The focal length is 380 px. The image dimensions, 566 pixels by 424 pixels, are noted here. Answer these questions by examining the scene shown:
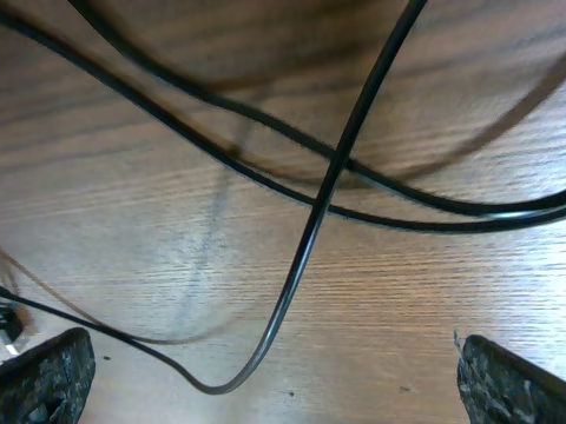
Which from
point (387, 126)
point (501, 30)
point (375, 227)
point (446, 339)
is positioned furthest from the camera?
point (446, 339)

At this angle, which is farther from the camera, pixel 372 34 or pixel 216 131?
pixel 216 131

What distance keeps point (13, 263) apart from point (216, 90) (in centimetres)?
17.3

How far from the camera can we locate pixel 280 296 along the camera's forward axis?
0.166 meters

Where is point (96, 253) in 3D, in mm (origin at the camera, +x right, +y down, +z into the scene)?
(-92, 20, 186)

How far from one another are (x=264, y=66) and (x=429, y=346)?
132 millimetres

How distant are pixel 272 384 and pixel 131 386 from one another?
115 millimetres

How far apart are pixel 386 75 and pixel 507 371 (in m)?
0.077

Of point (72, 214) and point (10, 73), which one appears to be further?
point (72, 214)

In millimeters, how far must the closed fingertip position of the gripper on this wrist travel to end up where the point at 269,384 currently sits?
136

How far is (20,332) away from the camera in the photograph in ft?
0.827

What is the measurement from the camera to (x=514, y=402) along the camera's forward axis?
0.243 feet

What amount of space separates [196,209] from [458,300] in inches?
4.19

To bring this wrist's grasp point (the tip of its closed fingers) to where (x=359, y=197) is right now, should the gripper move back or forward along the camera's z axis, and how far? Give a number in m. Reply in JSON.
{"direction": "forward", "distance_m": 0.035}

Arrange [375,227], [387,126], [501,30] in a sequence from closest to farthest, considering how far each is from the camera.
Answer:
[501,30], [387,126], [375,227]

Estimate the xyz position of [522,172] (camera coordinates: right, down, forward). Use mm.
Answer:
(69, -11, 110)

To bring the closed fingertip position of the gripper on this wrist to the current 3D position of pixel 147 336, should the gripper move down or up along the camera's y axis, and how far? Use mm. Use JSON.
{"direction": "down", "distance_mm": 37}

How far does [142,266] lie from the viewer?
18.3 cm

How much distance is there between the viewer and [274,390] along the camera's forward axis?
0.219 metres

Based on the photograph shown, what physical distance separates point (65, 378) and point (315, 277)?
0.096 m

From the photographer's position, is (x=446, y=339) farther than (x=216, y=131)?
Yes

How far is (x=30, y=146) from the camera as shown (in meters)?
0.155

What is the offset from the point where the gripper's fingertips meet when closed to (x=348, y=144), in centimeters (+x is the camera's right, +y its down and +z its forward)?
(2.1, -5.6, 2.4)

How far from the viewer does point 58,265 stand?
7.91 inches

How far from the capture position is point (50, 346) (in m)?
0.079

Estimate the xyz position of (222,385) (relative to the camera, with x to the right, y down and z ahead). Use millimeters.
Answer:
(-37, 105, 231)

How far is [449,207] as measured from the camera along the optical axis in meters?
0.123
